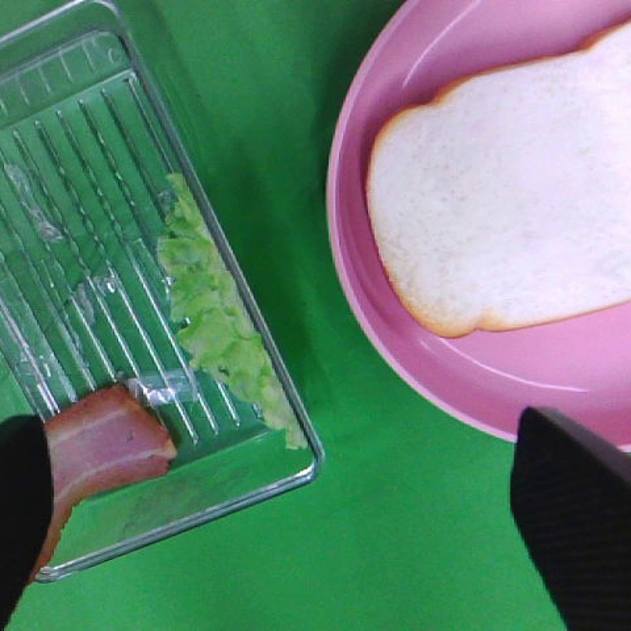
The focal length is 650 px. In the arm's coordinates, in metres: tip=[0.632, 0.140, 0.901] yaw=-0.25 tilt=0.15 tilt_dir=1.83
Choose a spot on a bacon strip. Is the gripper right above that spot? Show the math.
Bacon strip: pixel (108, 446)
Spot straight below the gripper: (302, 271)
Gap right in the picture ≈ -0.087 m
Gap up in the picture ≈ -0.086 m
Picture right, in the arm's axes = (cos(yaw), sin(yaw)) = (cos(-0.25), sin(-0.25)) = (0.969, -0.247)
Picture up, in the arm's axes = (-sin(yaw), cos(yaw)) = (0.247, 0.969)
Move = gap right × picture right + gap up × picture up = -0.087 × (0.969, -0.247) + (-0.086) × (0.247, 0.969) = (-0.106, -0.062) m
Goal = tip + move = (0.632, 0.140) + (-0.106, -0.062) = (0.526, 0.078) m
Length of the move = √((-0.106)² + (-0.062)²) = 0.123 m
Lined up (within 0.02 m)? 0.123 ≥ 0.02, so no
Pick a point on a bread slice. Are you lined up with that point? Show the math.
Bread slice: pixel (535, 196)
Spot straight below the gripper: (302, 271)
Gap right in the picture ≈ 0.089 m
Gap up in the picture ≈ 0.037 m
Picture right, in the arm's axes = (cos(yaw), sin(yaw)) = (cos(-0.25), sin(-0.25)) = (0.969, -0.247)
Picture up, in the arm's axes = (-sin(yaw), cos(yaw)) = (0.247, 0.969)
Move = gap right × picture right + gap up × picture up = 0.089 × (0.969, -0.247) + 0.037 × (0.247, 0.969) = (0.095, 0.014) m
Goal = tip + move = (0.632, 0.140) + (0.095, 0.014) = (0.727, 0.154) m
Length of the move = √(0.095² + 0.014²) = 0.096 m
Lined up (within 0.02 m)? 0.096 ≥ 0.02, so no
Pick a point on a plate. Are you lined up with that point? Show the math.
Plate: pixel (619, 368)
Spot straight below the gripper: (302, 271)
Gap right in the picture ≈ 0.138 m
Gap up in the picture ≈ -0.037 m
Picture right, in the arm's axes = (cos(yaw), sin(yaw)) = (cos(-0.25), sin(-0.25)) = (0.969, -0.247)
Picture up, in the arm's axes = (-sin(yaw), cos(yaw)) = (0.247, 0.969)
Move = gap right × picture right + gap up × picture up = 0.138 × (0.969, -0.247) + (-0.037) × (0.247, 0.969) = (0.125, -0.070) m
Goal = tip + move = (0.632, 0.140) + (0.125, -0.070) = (0.757, 0.070) m
Length of the move = √(0.125² + (-0.070)²) = 0.143 m
Lined up (within 0.02 m)? 0.143 ≥ 0.02, so no
